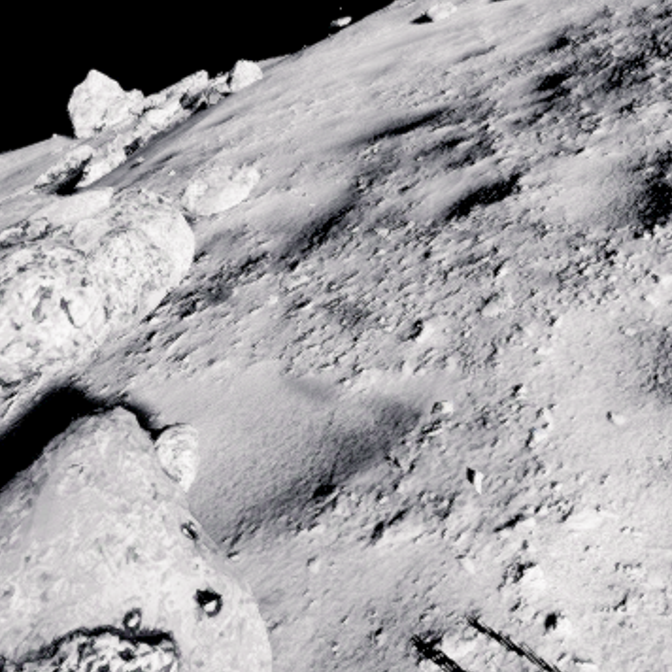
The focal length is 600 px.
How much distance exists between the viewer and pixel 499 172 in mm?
4287

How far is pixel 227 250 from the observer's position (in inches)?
180

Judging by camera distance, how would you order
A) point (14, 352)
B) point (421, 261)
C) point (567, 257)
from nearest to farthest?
1. point (14, 352)
2. point (567, 257)
3. point (421, 261)

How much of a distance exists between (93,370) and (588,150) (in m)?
3.59

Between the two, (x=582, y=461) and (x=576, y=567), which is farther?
(x=582, y=461)

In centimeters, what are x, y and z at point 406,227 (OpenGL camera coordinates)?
(45, 74, -403)

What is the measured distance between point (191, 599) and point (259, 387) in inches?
54.1

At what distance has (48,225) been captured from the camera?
363cm

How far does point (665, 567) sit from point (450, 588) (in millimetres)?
566

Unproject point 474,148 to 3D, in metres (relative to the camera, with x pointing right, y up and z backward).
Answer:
(1.10, 1.53, -4.87)

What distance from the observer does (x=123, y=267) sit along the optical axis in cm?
311

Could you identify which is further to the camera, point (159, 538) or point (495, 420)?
point (495, 420)

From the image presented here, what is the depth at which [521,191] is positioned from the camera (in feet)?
12.8

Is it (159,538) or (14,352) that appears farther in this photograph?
(14,352)

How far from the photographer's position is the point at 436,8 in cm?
1011

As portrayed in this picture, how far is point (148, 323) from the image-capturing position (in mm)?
4047

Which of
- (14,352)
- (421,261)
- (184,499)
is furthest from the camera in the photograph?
(421,261)

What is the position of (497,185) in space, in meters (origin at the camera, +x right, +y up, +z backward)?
(1.07, 1.03, -4.11)

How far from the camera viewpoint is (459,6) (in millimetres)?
10368

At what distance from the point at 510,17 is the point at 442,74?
2.51 m

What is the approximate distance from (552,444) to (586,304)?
85 centimetres

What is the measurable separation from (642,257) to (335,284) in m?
1.61

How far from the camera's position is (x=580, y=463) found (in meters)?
2.08
